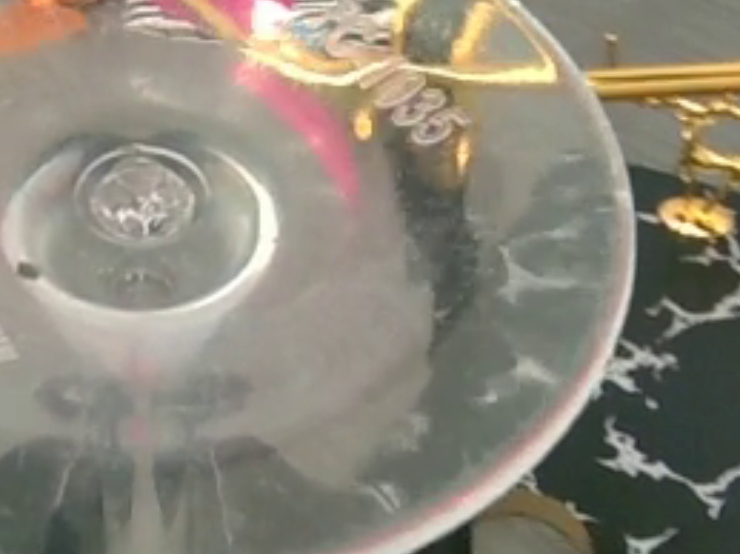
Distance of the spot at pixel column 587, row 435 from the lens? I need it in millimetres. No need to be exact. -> About 441 mm.
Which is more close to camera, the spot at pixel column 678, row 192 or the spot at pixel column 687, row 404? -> The spot at pixel column 687, row 404.
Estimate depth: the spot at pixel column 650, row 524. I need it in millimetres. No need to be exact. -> About 414 mm.
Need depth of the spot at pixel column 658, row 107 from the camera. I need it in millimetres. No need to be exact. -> About 589 mm.
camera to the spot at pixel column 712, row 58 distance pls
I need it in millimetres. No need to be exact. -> About 611 mm.
